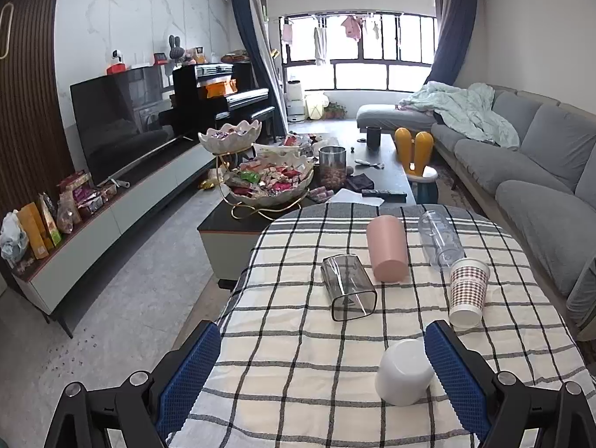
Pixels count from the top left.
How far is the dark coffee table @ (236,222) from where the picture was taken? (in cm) 80.8 cm
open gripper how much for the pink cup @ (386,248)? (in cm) 6.7 cm
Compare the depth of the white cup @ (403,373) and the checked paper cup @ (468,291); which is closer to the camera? The white cup
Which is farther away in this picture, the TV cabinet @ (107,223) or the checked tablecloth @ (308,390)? The TV cabinet
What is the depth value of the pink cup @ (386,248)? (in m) 0.435 m
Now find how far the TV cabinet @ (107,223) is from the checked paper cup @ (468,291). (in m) 1.618 m
